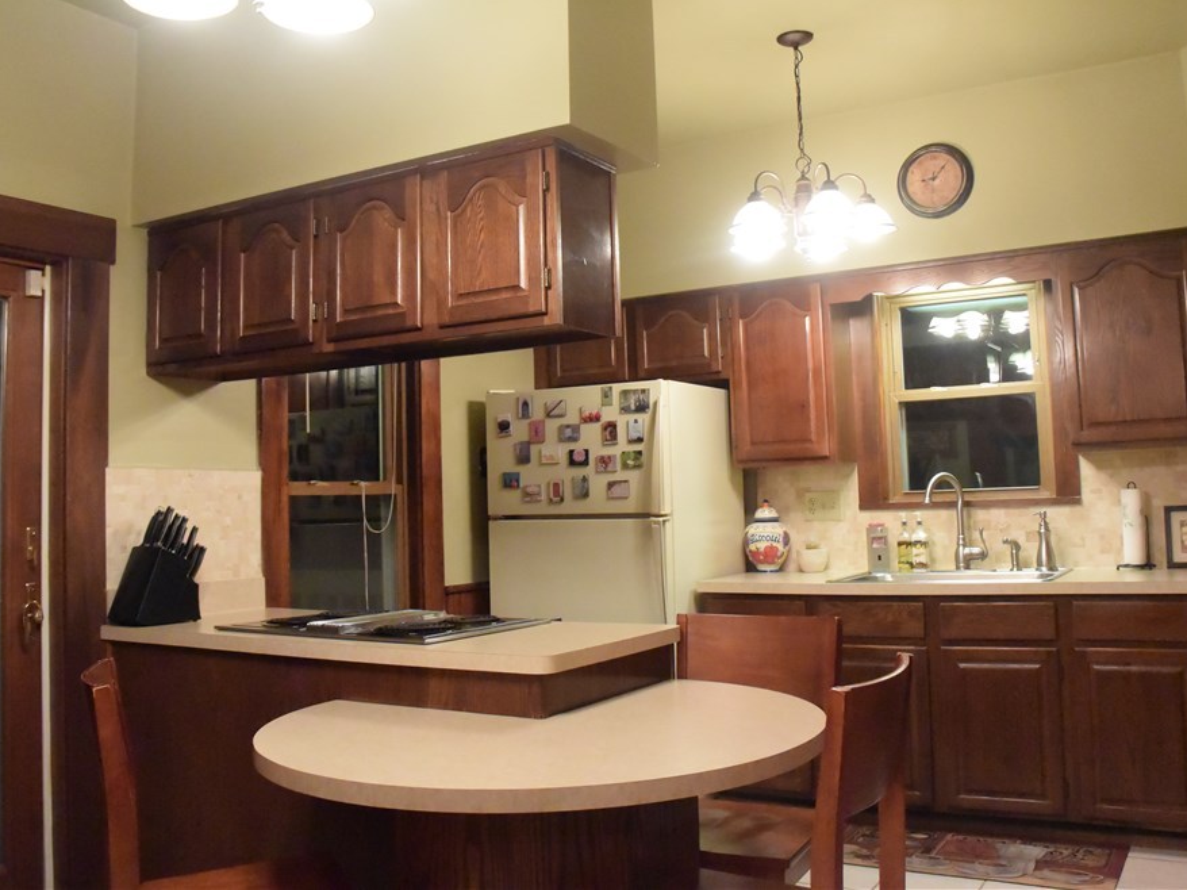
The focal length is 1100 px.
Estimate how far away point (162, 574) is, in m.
3.34
